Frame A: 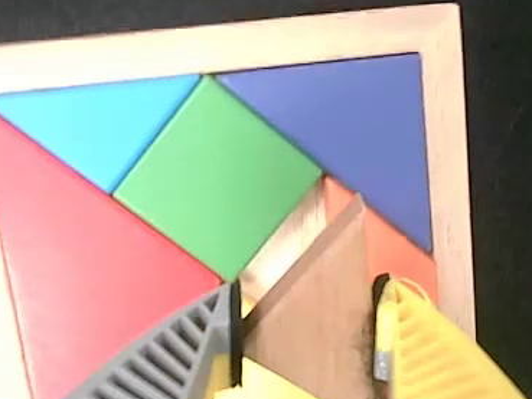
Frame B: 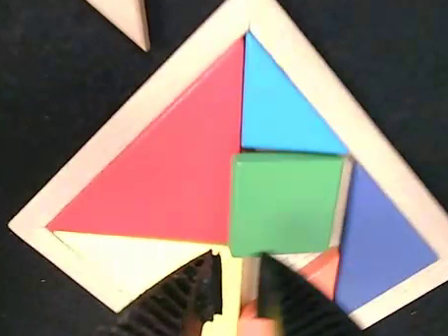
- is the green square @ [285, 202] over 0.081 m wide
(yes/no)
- No
